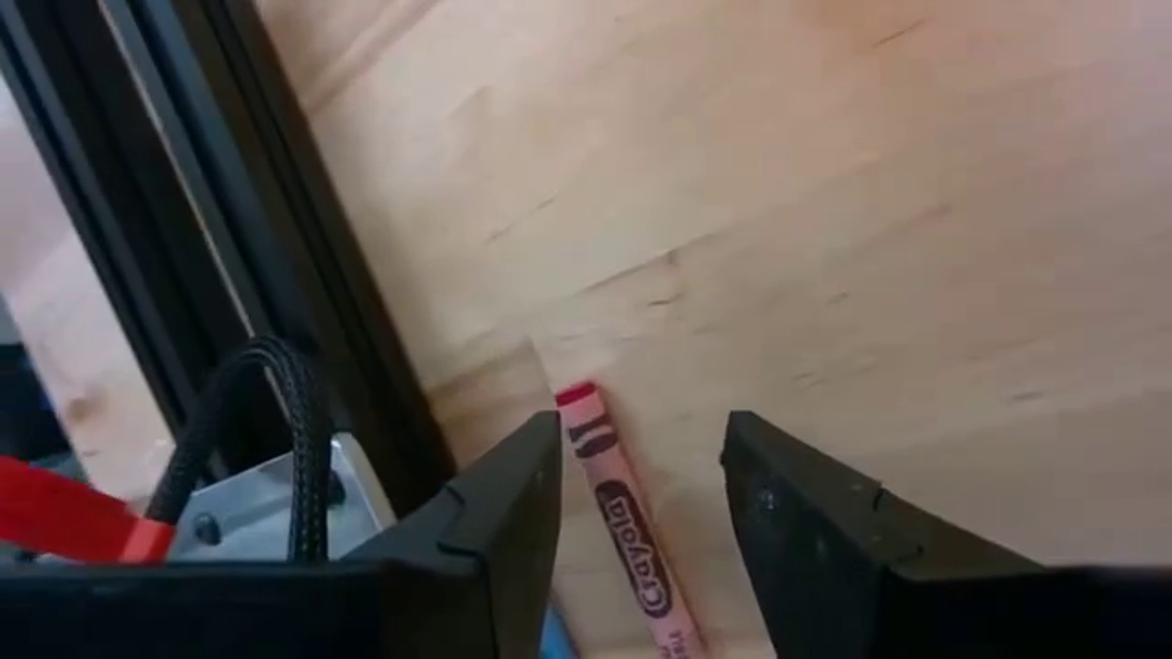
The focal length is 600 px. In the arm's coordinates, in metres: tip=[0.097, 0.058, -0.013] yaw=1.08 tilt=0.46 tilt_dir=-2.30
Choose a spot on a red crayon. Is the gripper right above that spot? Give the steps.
Red crayon: at (623, 531)
Spot straight below the gripper: (652, 431)
Error right in the picture ≈ -0.004 m
Error up in the picture ≈ -0.022 m
Picture right, in the arm's axes = (cos(yaw), sin(yaw)) = (cos(1.08), sin(1.08)) = (0.471, 0.882)
Picture up, in the arm's axes = (-sin(yaw), cos(yaw)) = (-0.882, 0.471)
Move = error right × picture right + error up × picture up = -0.004 × (0.471, 0.882) + (-0.022) × (-0.882, 0.471) = (0.018, -0.014) m
Target = tip + move = (0.097, 0.058) + (0.018, -0.014) = (0.115, 0.044) m
Distance to move = √(0.018² + (-0.014)²) = 0.023 m
Lined up (within 0.02 m)? 0.023 ≥ 0.02, so no
